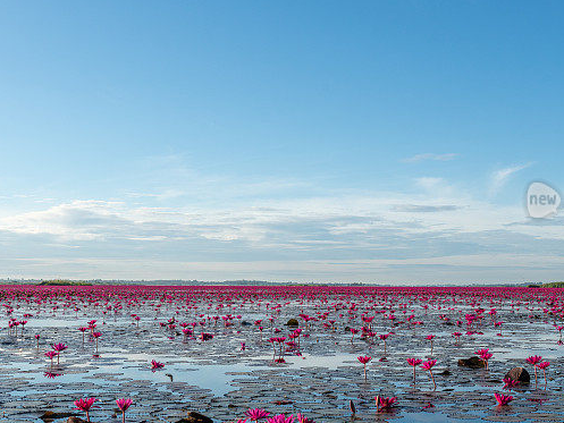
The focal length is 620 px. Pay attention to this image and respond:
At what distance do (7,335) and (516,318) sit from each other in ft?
67.7

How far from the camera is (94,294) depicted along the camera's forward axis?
5205 cm

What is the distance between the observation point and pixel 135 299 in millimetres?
44107

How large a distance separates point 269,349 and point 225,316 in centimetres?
1080

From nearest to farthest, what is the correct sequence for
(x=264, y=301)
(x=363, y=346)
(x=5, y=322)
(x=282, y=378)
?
(x=282, y=378), (x=363, y=346), (x=5, y=322), (x=264, y=301)

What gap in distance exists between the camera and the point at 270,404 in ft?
28.9

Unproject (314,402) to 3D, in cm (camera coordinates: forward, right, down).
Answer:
(894, 48, 273)

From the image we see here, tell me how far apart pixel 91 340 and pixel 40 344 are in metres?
1.31

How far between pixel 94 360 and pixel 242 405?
625 cm

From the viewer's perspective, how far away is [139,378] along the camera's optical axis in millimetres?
11359

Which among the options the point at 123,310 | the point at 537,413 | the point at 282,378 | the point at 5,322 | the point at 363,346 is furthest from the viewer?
the point at 123,310

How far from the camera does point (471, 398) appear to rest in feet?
29.9

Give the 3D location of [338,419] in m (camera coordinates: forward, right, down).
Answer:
(7.81, 0.72, 2.61)

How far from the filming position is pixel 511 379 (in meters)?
9.93

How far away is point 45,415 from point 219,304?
96.6 ft

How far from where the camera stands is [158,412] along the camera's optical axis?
8352 mm

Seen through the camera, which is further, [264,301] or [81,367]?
[264,301]

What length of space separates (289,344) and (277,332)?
10.4 feet

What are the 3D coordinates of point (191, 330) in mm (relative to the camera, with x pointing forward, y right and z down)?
(19145, -2725, 3614)

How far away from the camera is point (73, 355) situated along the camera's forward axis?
14.8 m

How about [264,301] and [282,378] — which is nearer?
[282,378]

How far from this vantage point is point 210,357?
1431 centimetres

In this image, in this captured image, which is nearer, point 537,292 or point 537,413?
point 537,413
